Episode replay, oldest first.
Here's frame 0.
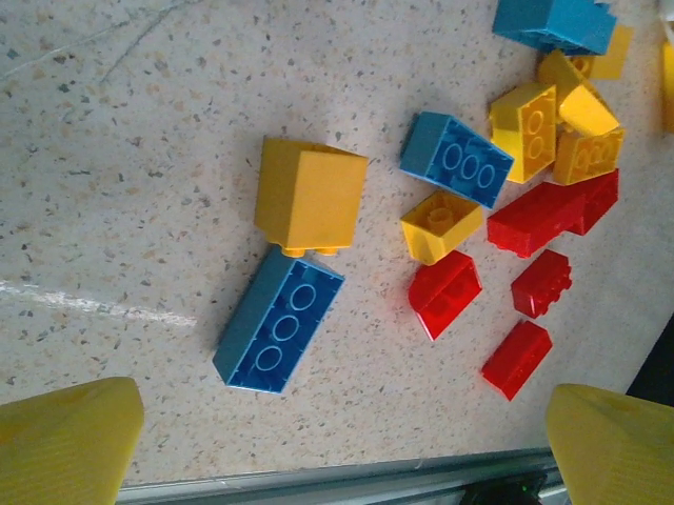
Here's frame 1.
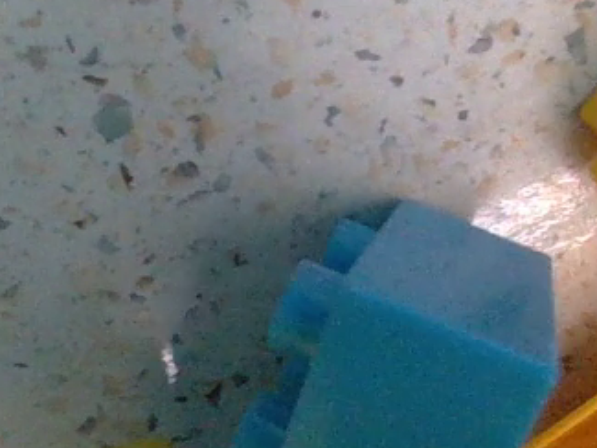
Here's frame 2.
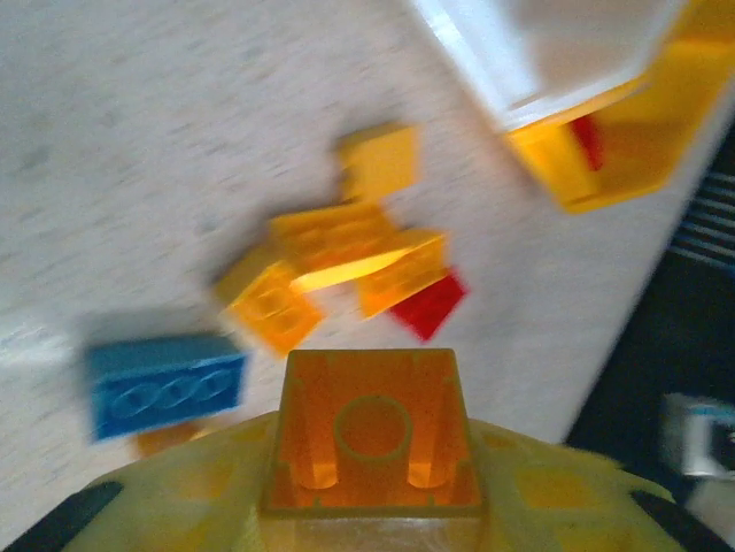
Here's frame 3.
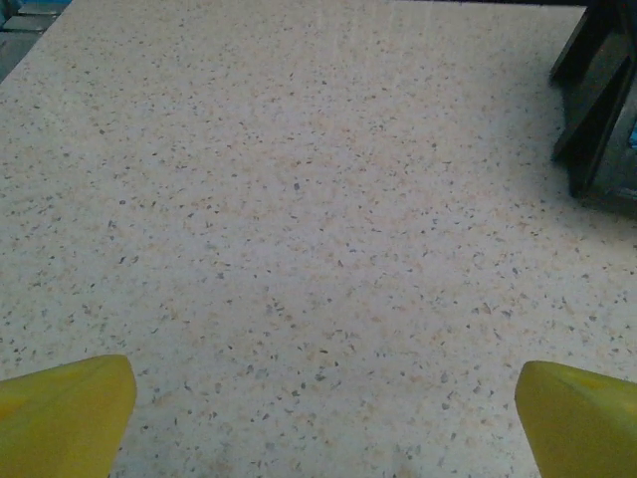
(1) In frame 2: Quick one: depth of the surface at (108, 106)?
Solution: approximately 153 mm
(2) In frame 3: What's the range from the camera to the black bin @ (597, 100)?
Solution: approximately 199 mm
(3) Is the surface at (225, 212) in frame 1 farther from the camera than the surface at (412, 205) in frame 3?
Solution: no
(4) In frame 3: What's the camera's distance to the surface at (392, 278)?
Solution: approximately 194 mm
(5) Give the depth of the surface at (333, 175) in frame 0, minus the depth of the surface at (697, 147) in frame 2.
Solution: -388 mm
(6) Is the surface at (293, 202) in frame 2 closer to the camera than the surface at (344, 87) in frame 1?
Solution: no
